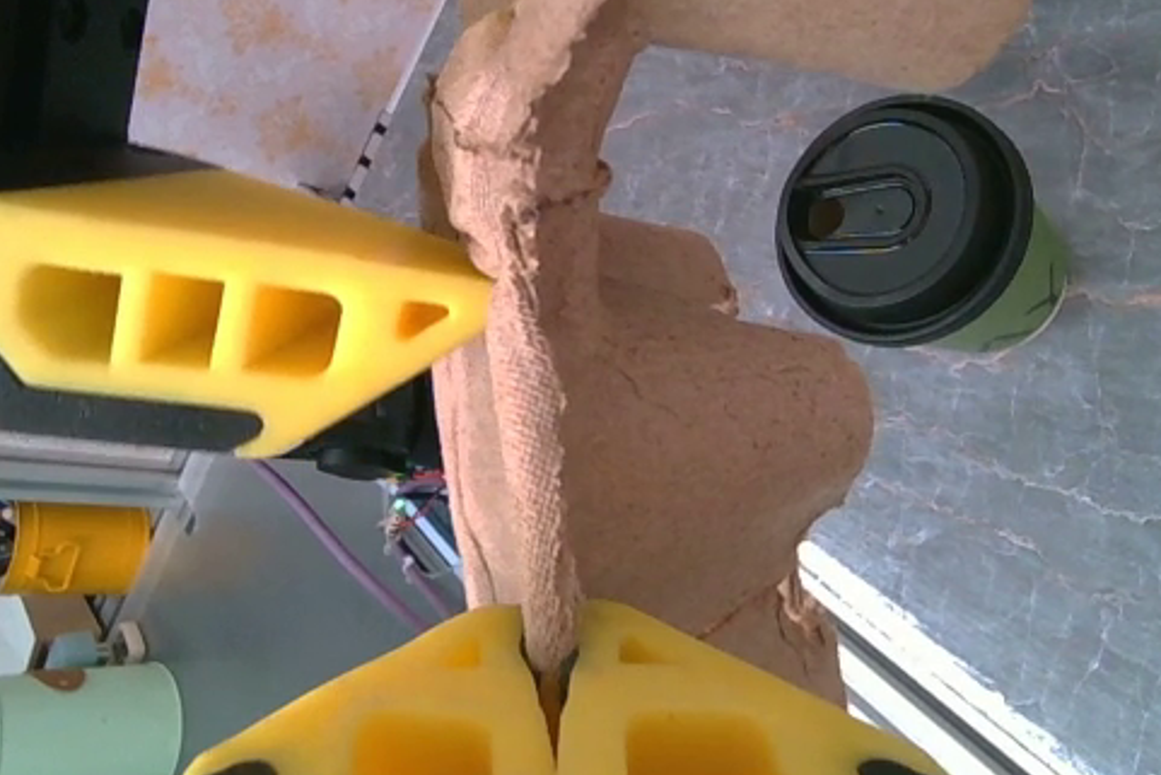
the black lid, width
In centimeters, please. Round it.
about 9 centimeters
